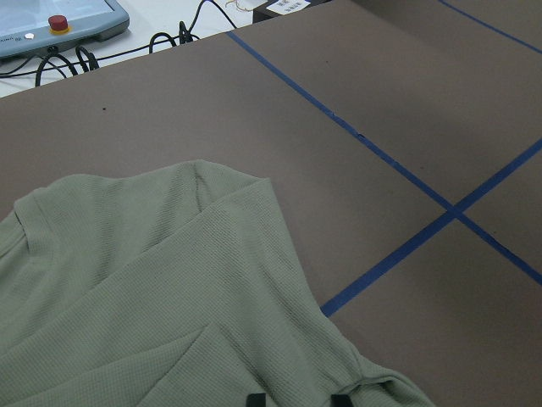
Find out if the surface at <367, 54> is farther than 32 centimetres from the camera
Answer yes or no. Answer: yes
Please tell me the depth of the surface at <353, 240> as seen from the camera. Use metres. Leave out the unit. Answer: 0.349
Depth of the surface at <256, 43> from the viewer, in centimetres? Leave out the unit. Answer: 55.3
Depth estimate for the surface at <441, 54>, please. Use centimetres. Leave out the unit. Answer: 57.5
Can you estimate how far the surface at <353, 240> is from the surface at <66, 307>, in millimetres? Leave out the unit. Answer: 235
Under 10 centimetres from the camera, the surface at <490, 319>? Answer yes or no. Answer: no
